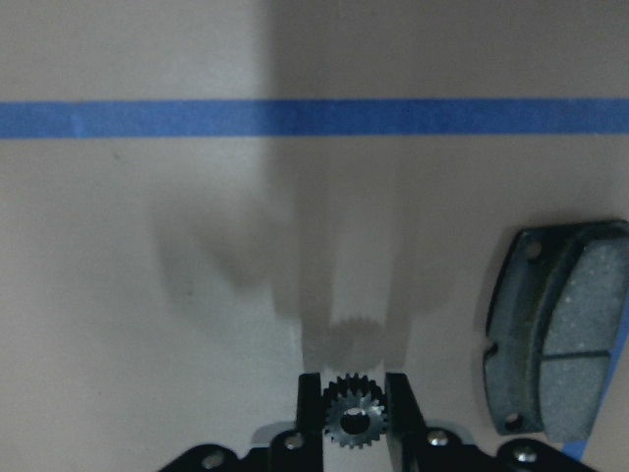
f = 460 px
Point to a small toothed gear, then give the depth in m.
(352, 422), 0.15 m

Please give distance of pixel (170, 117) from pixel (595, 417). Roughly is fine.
Around 0.18 m, point to point.

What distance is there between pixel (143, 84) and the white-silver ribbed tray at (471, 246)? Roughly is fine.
No white-silver ribbed tray in view, so I can't say.

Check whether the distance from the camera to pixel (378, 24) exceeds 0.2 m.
no

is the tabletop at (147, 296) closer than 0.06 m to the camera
no

